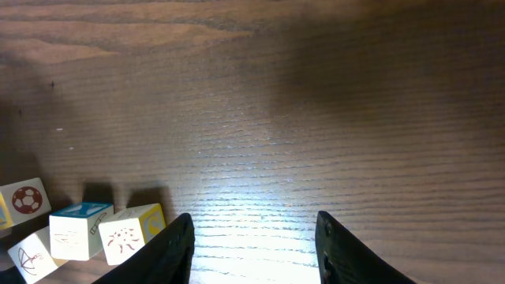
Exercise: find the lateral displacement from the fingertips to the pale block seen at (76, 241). left 0.120 m
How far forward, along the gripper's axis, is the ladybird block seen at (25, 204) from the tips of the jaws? 0.081 m
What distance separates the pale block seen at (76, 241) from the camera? 0.175 m
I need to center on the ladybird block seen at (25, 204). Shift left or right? left
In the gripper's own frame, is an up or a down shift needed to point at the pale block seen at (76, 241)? down
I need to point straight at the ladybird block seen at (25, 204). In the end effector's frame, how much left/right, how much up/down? left 0.170 m; down 0.053 m
